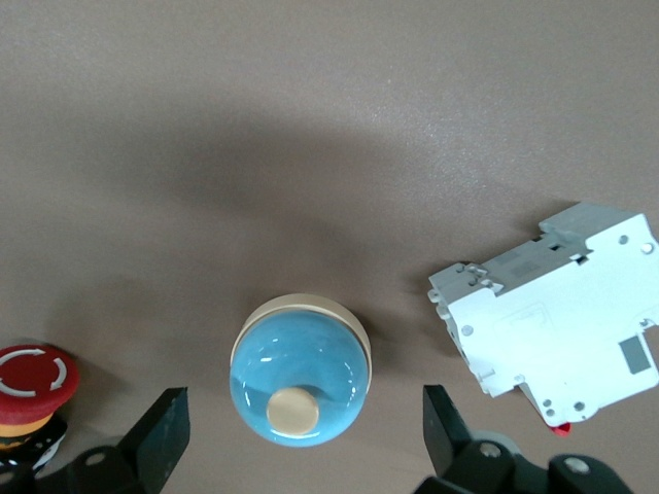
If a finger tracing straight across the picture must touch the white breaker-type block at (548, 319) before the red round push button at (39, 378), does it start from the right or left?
right
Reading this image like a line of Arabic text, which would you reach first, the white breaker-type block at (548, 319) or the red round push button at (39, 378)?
the white breaker-type block
